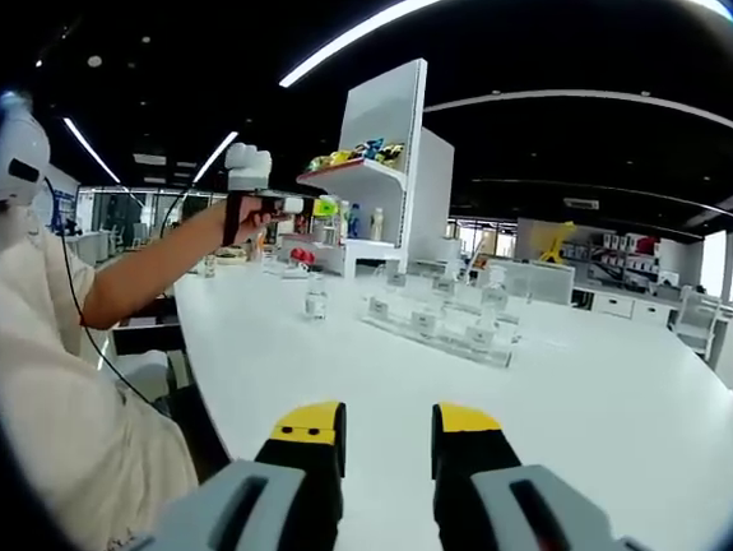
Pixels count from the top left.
1. For the log: distance between the lone bottle at (315, 304) and the spot at (583, 378)? Roughly is fine.
About 52 centimeters apart.
2. Distance from camera: which is greater, the spot at (539, 269) or the spot at (273, 309)?
The spot at (539, 269).
3. Which is nearer to the camera, would you say: the spot at (232, 345) or the lone bottle at (315, 304)?
That's the spot at (232, 345).
4. distance from camera to the spot at (353, 189)? Roughly is fine.
Maybe 153 centimeters.
